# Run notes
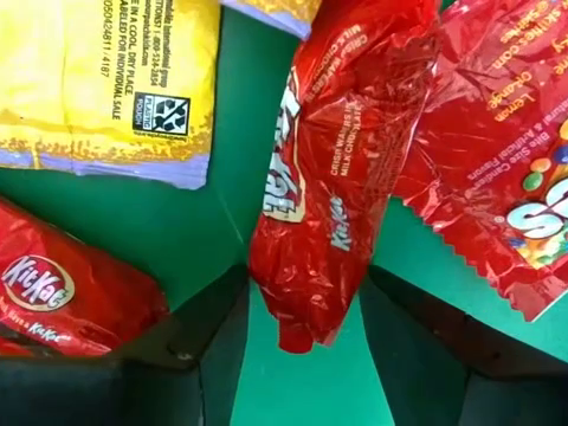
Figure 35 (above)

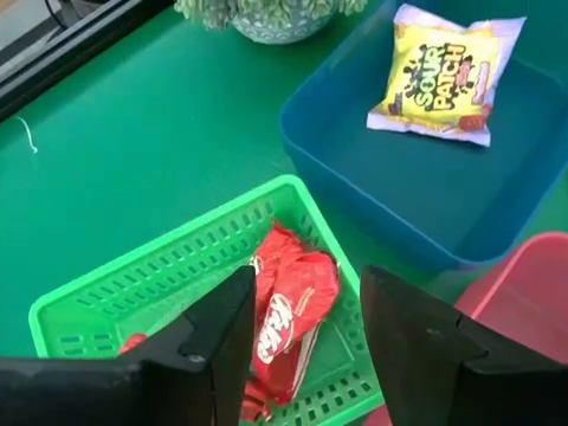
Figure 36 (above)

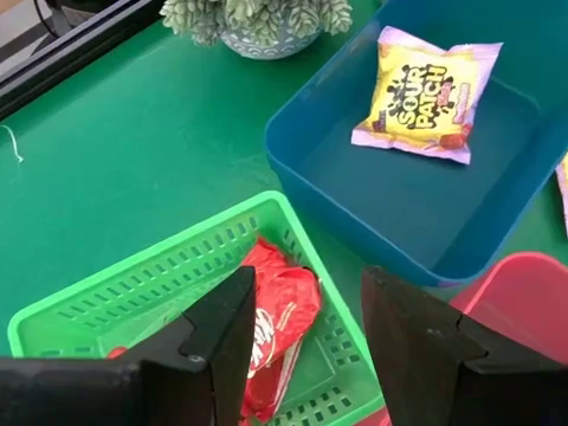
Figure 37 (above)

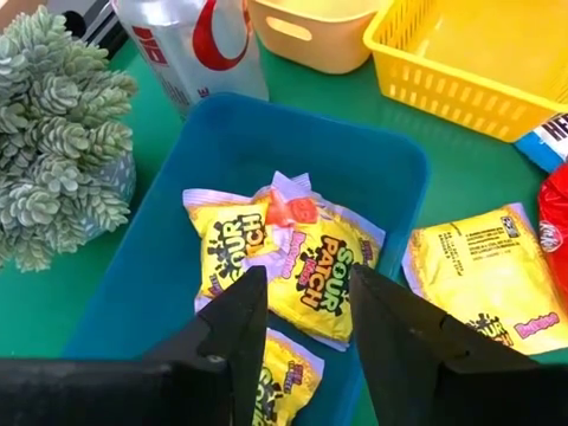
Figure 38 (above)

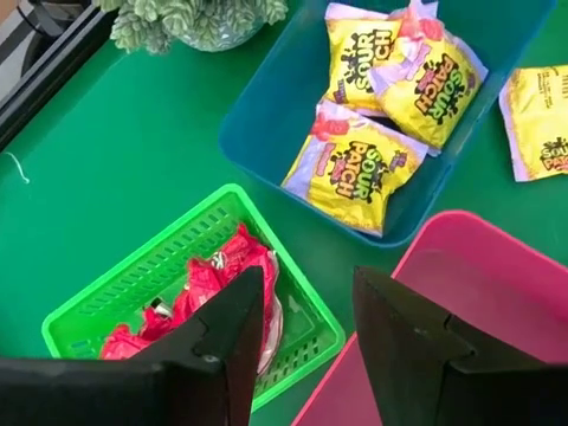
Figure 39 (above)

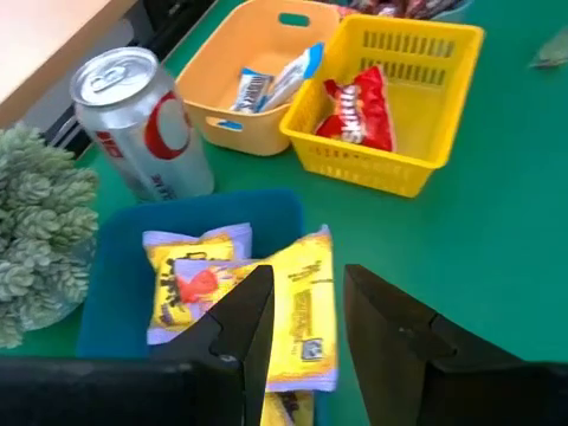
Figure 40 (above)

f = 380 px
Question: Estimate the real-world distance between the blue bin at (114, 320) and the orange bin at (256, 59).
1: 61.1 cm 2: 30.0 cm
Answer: 2

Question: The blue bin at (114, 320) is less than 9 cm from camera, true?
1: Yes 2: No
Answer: 2

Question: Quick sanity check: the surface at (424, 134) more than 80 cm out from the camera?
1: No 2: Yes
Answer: 1

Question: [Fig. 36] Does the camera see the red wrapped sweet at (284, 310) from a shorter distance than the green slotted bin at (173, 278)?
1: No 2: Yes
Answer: 2

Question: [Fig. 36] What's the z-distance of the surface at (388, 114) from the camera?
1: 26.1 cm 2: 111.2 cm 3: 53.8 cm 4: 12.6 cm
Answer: 1

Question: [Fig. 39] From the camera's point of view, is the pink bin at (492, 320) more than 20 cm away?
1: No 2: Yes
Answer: 2

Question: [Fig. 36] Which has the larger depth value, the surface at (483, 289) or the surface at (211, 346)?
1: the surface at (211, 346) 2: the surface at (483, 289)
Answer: 2

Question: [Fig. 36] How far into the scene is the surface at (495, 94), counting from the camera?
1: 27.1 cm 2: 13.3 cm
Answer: 1

